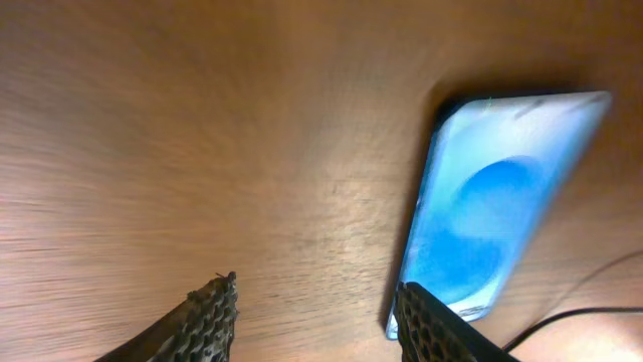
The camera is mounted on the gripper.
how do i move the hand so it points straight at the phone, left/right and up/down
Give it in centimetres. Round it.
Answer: Adjust 7 cm to the right and 3 cm up.
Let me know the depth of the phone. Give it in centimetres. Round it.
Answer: 12 cm or so.
